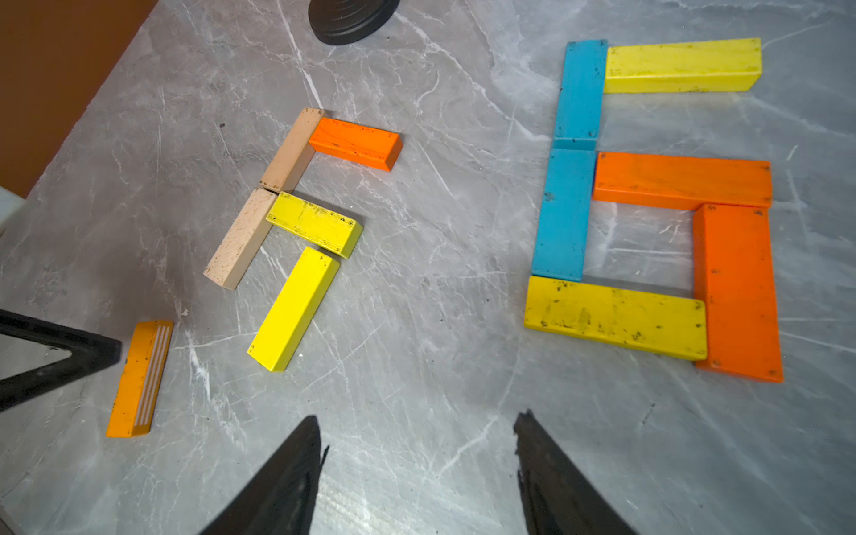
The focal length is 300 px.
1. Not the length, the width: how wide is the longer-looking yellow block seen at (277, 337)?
It's about 3.3 centimetres across.
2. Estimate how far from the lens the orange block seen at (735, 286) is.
About 16.2 centimetres from the camera.
